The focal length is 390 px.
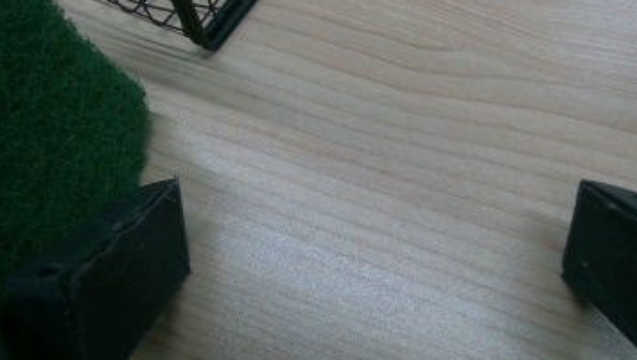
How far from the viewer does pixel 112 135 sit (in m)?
0.100

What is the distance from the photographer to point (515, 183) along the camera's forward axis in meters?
0.103

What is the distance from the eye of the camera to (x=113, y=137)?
0.329ft

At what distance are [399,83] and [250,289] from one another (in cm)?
7.4

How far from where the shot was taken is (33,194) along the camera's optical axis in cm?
7.7

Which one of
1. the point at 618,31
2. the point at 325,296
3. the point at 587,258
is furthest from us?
the point at 618,31

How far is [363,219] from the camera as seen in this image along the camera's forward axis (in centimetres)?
10.3

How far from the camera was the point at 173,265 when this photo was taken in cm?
8.0

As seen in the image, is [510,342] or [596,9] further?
[596,9]

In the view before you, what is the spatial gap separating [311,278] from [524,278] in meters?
0.053

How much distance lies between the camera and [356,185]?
4.21 inches

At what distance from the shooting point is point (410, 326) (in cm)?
9.1

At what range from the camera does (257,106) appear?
119mm

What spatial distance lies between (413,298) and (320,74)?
72 mm

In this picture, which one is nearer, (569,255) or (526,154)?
(569,255)

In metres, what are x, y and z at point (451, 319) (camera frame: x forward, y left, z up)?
(0.091, -0.031, -0.033)

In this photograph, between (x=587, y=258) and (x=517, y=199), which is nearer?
(x=587, y=258)

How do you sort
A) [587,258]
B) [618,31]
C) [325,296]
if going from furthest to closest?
[618,31], [325,296], [587,258]

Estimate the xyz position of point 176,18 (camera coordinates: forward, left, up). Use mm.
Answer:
(135, 49, 56)

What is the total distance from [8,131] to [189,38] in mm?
64

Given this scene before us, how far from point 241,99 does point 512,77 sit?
0.085 meters

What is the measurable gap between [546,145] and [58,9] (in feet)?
0.407

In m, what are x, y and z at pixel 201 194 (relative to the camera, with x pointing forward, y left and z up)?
(0.110, 0.032, -0.004)
